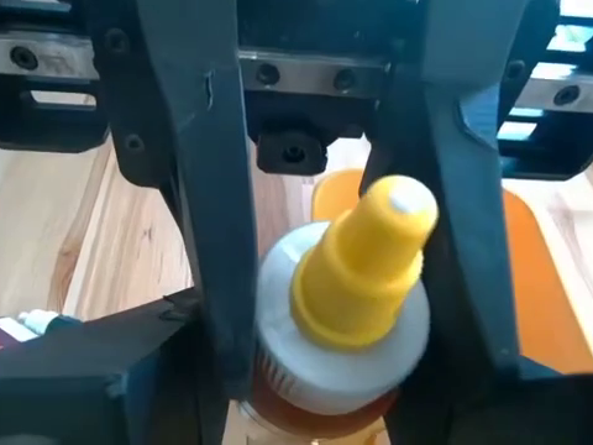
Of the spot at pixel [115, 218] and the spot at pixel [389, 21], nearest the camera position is the spot at pixel [389, 21].
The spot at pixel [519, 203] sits 272 mm from the camera.
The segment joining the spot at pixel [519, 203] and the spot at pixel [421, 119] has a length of 233 mm.
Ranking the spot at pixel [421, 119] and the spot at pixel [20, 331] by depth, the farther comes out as the spot at pixel [20, 331].
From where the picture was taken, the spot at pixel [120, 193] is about 334 mm away.
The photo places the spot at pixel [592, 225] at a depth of 378 mm.
